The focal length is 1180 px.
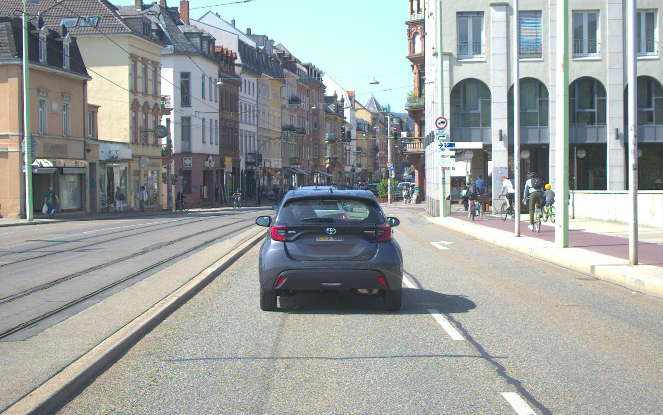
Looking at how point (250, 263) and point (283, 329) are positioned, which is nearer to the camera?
point (283, 329)

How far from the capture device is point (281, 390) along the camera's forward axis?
894cm

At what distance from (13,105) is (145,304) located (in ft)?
161

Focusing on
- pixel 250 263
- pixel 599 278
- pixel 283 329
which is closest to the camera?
pixel 283 329

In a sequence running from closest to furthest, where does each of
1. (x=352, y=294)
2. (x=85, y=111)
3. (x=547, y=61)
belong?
(x=352, y=294) → (x=547, y=61) → (x=85, y=111)

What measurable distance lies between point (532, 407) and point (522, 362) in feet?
7.00

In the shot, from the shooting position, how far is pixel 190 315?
45.8ft

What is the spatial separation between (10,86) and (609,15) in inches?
1210

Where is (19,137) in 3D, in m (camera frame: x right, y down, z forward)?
(-16.12, -3.41, 61.48)

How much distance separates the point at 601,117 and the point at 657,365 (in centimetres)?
5003

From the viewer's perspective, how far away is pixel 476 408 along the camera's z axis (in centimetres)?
820

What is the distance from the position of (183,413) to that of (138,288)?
924cm

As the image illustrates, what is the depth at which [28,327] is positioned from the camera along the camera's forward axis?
12.4m

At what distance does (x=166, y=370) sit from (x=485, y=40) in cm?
5653

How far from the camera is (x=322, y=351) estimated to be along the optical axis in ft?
36.4

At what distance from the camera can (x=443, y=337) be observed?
1213cm

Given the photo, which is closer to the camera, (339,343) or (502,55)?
(339,343)

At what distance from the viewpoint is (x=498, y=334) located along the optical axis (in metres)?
12.5

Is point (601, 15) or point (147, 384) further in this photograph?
point (601, 15)

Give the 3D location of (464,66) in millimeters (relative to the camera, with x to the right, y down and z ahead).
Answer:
(6704, -6747, 58735)

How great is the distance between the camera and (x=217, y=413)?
319 inches

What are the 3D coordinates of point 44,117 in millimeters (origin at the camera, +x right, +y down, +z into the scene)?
(-15298, -4568, 63551)

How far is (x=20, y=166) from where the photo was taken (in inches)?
2418
